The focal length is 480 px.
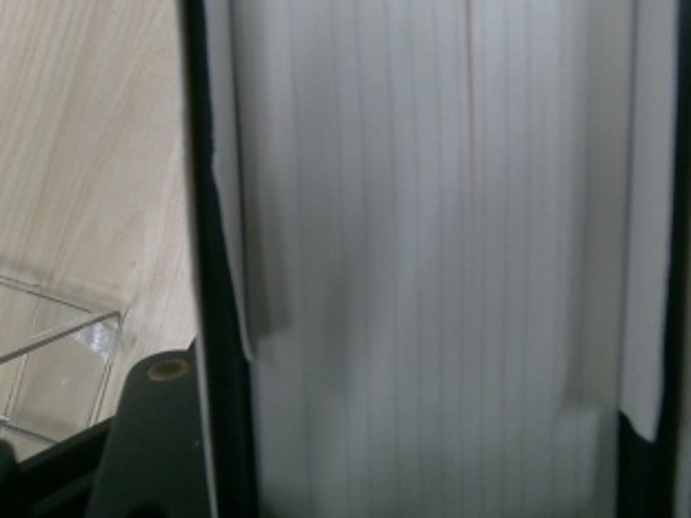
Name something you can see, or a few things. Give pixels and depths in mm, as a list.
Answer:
- white page block [434, 256]: 60 mm

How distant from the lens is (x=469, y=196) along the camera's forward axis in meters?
0.058

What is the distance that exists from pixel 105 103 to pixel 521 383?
0.252 m

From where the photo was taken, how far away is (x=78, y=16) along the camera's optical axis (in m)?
0.241

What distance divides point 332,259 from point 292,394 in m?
0.019

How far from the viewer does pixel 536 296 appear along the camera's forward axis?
0.060 m

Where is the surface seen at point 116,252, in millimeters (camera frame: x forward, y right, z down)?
(251, -120, -4)

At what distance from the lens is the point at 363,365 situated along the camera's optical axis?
6.2 cm

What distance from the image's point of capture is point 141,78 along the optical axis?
243mm

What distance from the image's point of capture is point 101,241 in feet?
0.823

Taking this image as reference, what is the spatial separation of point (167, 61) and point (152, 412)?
0.221 meters

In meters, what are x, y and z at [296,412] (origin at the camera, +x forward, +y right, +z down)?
(0.063, -0.006, 0.020)

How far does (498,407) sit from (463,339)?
0.010m

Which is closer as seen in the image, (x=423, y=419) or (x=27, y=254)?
(x=423, y=419)

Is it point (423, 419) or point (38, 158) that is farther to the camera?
point (38, 158)

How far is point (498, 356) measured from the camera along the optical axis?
0.061m

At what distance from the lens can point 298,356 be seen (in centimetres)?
6.2
